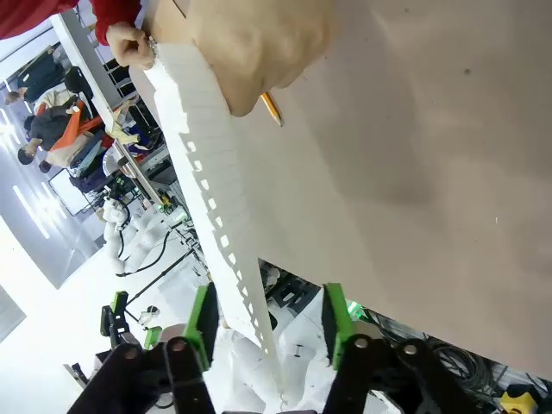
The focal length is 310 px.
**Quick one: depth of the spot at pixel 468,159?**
189 mm

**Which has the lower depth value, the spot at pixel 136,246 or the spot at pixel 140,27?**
the spot at pixel 140,27

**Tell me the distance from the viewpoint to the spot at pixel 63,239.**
4297 mm

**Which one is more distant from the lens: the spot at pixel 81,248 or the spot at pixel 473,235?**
the spot at pixel 81,248

